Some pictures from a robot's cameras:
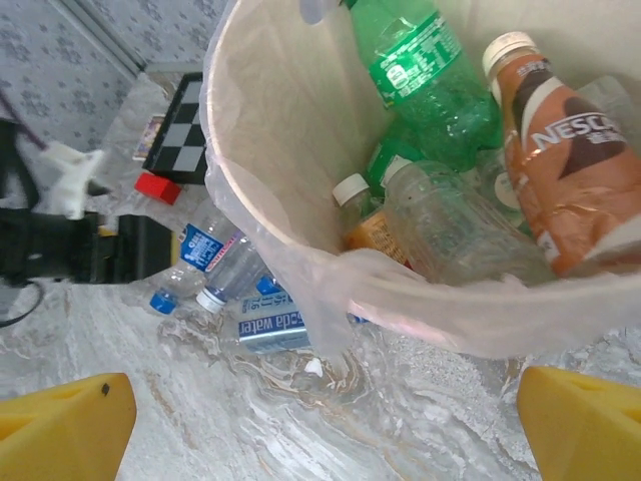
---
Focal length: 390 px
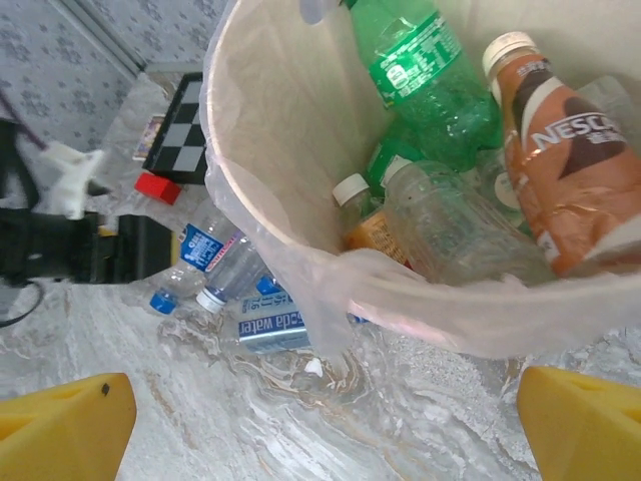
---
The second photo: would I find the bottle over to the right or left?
right
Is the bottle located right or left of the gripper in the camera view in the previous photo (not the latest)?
right
